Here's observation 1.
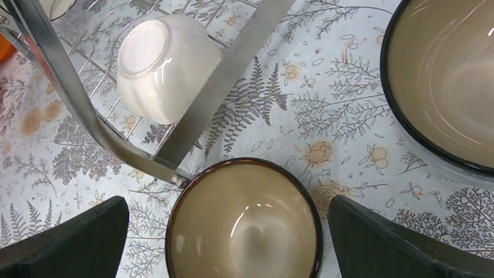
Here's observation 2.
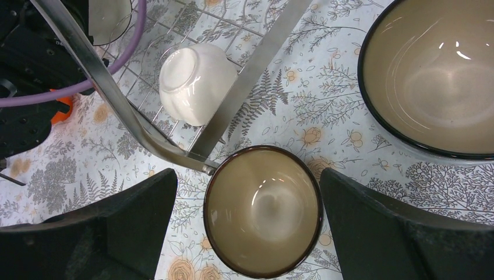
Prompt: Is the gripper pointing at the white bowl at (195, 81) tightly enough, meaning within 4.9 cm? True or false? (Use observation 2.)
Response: false

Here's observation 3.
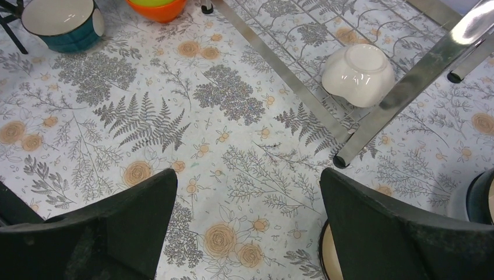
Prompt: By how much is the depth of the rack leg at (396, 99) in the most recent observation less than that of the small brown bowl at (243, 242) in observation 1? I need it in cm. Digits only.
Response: 5.1

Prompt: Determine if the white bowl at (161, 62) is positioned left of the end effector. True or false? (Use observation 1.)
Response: true

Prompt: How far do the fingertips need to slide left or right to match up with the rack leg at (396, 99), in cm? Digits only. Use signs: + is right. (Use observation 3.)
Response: 13.5

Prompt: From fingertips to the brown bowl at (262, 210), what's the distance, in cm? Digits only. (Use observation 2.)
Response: 12.7

